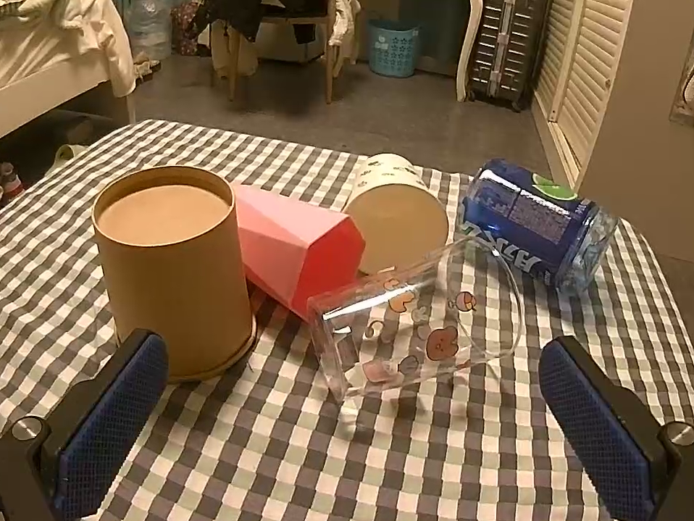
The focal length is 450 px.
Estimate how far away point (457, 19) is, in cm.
236.3
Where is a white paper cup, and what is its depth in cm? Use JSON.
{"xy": [400, 213], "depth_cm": 28.3}
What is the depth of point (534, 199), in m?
0.295
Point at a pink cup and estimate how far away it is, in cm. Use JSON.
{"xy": [298, 249], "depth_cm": 23.1}
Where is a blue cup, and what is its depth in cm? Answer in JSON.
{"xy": [537, 227], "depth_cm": 28.9}
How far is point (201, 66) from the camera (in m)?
2.397
